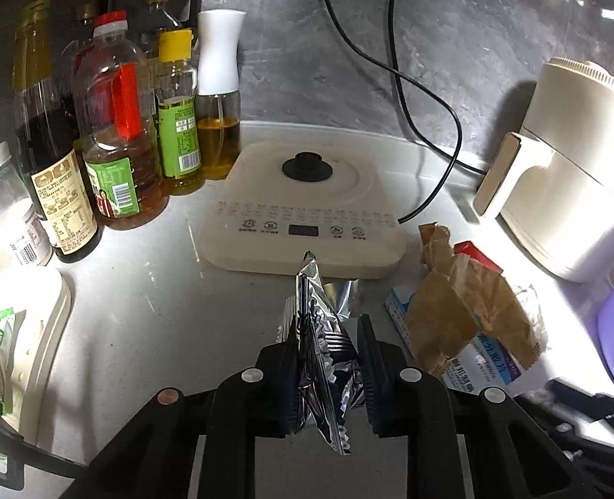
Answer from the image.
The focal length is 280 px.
[request] Give me the range from the camera to the point at (162, 94).
[reply] 0.226 m
[request] Need to know how much deeper the point at (462, 80) is than the point at (258, 472).
[reply] 0.185 m
[request] So how far away from us is the point at (187, 295) in this picture?
[reply] 0.202 m
[request] What's the distance from my viewpoint to the point at (270, 172)?
[reply] 0.297 m
[request] Is the point at (269, 221) in front of the point at (314, 309), as seen from the camera? Reply YES or NO.
[reply] NO
[request] Next, the distance between the point at (162, 94) and the point at (462, 80).
[reply] 0.382 m
